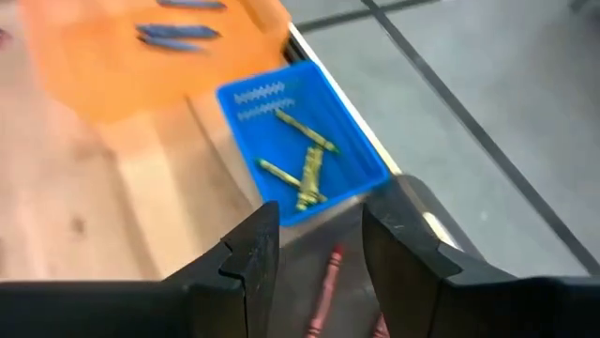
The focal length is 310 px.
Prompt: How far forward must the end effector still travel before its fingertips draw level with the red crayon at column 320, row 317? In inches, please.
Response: 4.2

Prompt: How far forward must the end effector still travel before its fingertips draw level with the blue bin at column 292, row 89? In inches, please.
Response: 10.1

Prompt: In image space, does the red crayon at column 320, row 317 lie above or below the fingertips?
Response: Below

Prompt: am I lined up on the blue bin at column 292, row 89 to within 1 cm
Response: No

